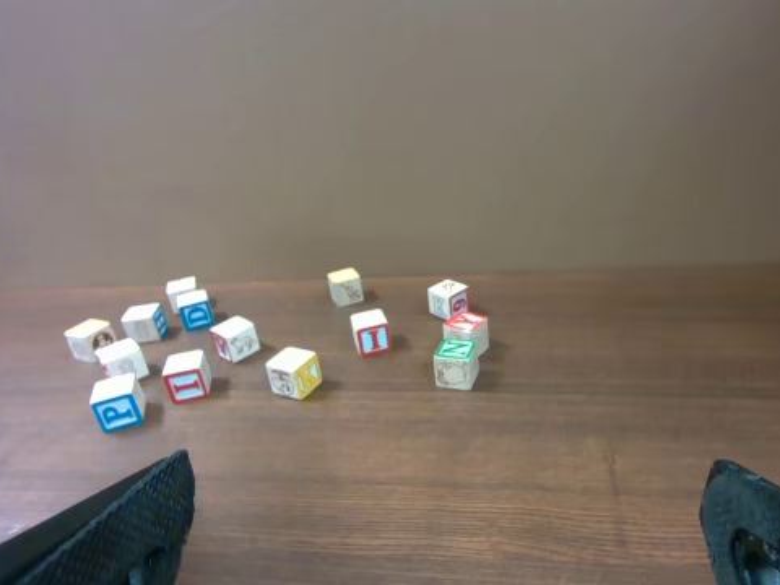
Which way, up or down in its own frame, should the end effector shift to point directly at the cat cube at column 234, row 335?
Go down.
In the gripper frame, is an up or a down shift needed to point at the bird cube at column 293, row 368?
Shift down.
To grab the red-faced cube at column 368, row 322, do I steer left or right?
Left for the red-faced cube at column 368, row 322.
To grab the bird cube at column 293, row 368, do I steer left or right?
Left for the bird cube at column 293, row 368.
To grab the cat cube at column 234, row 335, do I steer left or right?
Left for the cat cube at column 234, row 335.
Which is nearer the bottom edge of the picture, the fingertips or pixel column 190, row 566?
Pixel column 190, row 566 is closer to the bottom edge than the fingertips.
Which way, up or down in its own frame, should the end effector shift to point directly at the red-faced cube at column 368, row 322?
You'd move down.
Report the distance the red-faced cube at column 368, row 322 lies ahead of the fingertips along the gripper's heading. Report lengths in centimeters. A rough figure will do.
About 35 centimetres, forward only.
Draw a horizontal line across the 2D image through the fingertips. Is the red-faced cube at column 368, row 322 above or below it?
In the 2D image, the red-faced cube at column 368, row 322 is above the fingertips.
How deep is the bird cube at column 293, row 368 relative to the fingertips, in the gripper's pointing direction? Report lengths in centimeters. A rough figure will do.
Roughly 29 centimetres.
